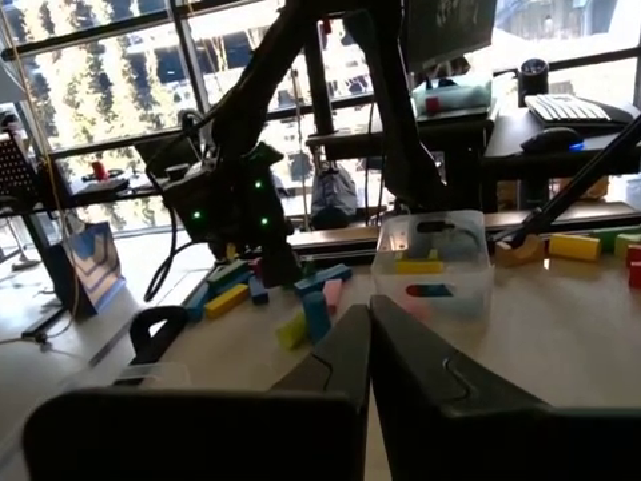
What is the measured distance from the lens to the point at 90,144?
3.479m

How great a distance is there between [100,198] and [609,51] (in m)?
3.365

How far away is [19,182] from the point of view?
6.889 feet

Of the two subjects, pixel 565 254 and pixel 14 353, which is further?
pixel 14 353

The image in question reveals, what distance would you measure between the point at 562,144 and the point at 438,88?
13.15 inches

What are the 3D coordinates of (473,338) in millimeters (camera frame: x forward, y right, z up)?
(489, 173, -111)

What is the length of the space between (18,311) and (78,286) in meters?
0.666

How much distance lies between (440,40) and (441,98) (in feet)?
0.426

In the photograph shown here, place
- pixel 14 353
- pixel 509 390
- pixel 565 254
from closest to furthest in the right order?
pixel 509 390
pixel 565 254
pixel 14 353

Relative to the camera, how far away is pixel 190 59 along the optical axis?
3.192 m

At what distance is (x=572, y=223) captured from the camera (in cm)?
68.2

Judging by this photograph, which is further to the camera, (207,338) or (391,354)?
(207,338)

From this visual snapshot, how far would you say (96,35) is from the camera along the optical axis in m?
3.186

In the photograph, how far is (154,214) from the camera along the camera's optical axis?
351.1 cm

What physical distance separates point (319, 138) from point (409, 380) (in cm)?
106.6

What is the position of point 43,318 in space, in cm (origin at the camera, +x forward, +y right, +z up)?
(271.1, -176.7, -49.8)

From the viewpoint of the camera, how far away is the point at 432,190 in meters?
0.646

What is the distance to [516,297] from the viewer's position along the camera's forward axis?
552 mm

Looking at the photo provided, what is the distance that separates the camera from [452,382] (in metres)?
0.062

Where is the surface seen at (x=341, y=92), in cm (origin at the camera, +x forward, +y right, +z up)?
(316.3, 15.0, 107.5)

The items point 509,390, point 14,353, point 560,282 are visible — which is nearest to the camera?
point 509,390

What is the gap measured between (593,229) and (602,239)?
78 mm

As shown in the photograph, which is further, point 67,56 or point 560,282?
point 67,56
